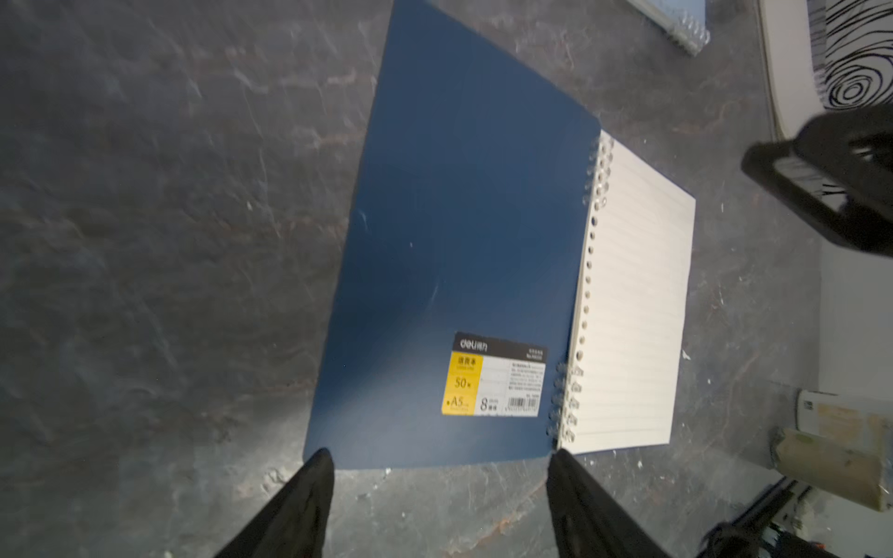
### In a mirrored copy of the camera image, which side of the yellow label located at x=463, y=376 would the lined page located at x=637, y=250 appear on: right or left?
left

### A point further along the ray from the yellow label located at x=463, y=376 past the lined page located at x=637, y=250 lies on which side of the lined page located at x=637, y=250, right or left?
right

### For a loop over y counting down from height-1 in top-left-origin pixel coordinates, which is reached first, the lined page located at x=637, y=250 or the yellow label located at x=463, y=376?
the yellow label

